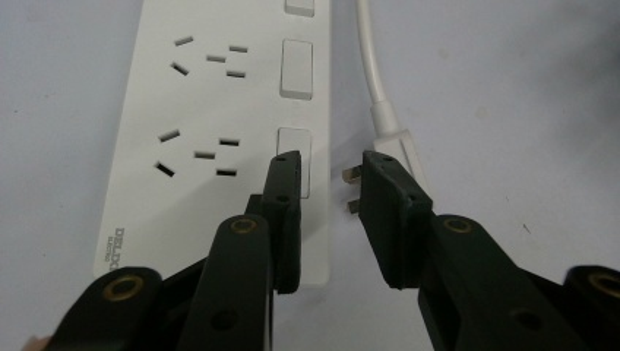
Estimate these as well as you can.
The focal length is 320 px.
### What distance is the spot at pixel (516, 240) from the camera at in centimetres? Just the number.
16.6

### Depth comparison between the power strip at (221, 146) and the spot at pixel (432, 91): which is farther?
spot at pixel (432, 91)

### Is the spot at pixel (521, 53) or the plug at (392, 144) the nearer one?
plug at (392, 144)

### From the camera's point of view, is the spot at pixel (594, 122) more than 9 centimetres away? Reply YES or NO.
YES

